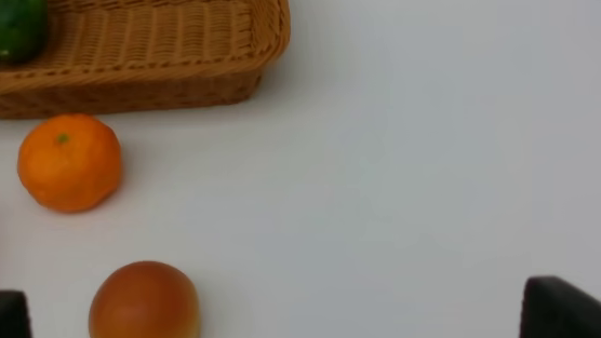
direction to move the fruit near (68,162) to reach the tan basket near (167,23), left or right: right
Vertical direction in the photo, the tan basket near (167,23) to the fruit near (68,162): down.
